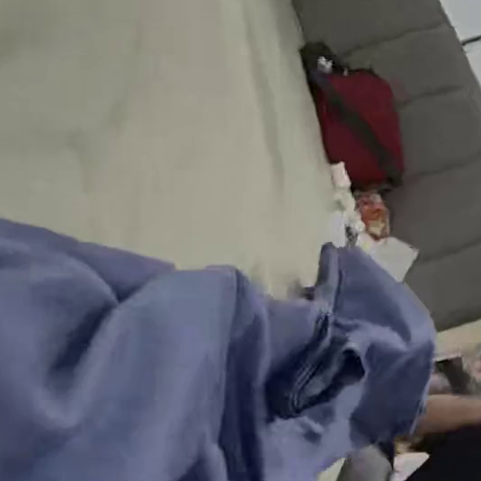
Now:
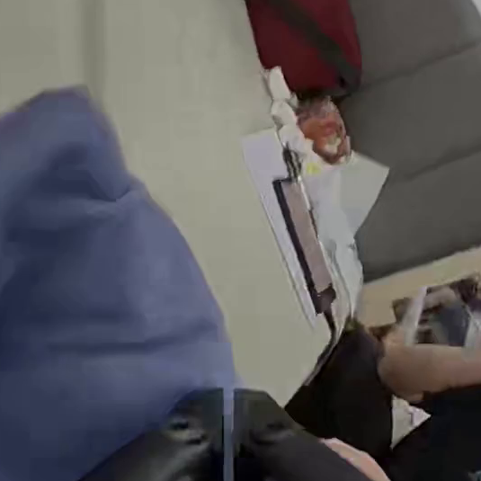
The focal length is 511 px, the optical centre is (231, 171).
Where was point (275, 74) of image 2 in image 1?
[339, 167]
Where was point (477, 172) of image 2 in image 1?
out of view
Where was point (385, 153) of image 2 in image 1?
[416, 237]
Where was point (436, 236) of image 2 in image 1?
[452, 308]
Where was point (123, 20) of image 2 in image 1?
[276, 120]
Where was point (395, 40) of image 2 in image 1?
[429, 146]
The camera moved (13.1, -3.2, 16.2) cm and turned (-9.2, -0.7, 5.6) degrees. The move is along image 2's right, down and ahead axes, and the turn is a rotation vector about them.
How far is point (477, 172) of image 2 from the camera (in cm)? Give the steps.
In image 1: out of view, so can't triangulate
Depth ~ 77.9 cm
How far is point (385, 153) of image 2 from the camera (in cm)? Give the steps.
In image 1: (416, 237)
Lens distortion: too large to triangulate
Depth ~ 82.5 cm
